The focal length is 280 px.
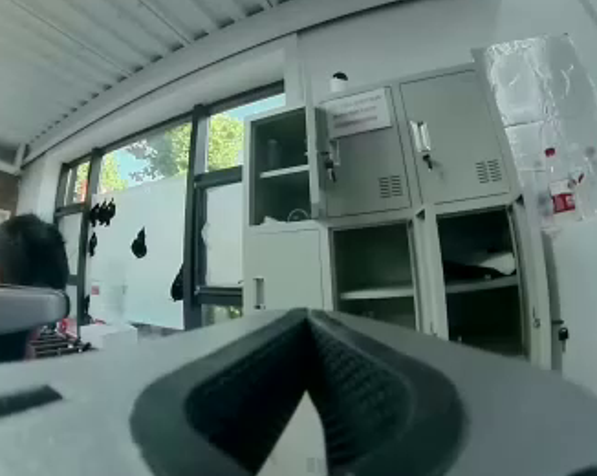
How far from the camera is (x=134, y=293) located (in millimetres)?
2306

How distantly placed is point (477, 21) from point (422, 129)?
3.460 ft

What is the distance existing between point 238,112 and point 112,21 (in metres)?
1.180

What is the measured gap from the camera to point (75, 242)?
9.188ft

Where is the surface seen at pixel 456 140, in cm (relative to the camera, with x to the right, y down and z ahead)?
(47.6, -27.8, 71.8)

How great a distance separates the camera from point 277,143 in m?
1.145

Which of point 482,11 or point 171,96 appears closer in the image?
point 482,11

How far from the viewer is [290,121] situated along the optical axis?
102.1 cm

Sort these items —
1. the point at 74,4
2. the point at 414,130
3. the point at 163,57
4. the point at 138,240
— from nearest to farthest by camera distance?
the point at 414,130
the point at 74,4
the point at 163,57
the point at 138,240

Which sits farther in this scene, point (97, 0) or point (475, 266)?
point (97, 0)

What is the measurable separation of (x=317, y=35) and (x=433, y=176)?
4.319 ft

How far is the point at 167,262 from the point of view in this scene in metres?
2.168

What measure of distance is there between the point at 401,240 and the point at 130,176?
258.6 cm

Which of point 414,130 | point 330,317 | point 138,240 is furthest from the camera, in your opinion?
point 138,240

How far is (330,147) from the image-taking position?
88.0 cm

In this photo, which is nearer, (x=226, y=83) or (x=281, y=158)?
(x=281, y=158)

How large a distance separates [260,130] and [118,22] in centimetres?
156.1

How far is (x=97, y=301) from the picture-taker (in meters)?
1.631

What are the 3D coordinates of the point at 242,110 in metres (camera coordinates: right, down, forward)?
(-0.453, -0.989, 2.009)

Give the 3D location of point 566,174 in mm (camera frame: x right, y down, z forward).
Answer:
(804, -149, 615)

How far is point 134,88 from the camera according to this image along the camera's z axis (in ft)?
6.408

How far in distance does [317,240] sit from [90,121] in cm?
291.8

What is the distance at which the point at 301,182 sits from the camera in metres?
1.092
